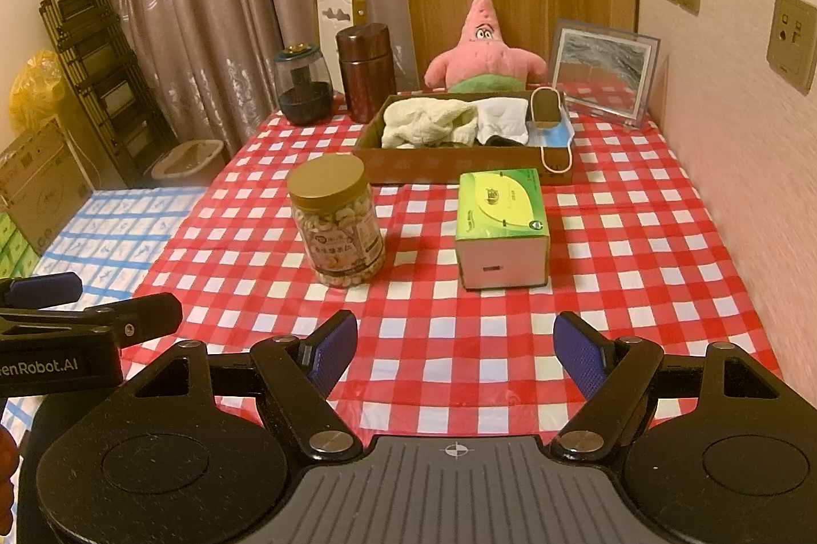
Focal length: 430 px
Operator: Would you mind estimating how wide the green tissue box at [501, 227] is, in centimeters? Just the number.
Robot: 9.5
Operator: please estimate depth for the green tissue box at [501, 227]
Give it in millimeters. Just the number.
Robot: 436
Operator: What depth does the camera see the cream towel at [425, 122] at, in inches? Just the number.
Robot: 26.0
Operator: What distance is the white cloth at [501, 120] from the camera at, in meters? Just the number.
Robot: 0.681
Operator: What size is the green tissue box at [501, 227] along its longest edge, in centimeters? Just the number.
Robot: 14.3
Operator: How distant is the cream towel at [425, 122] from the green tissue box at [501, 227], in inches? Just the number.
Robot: 11.5
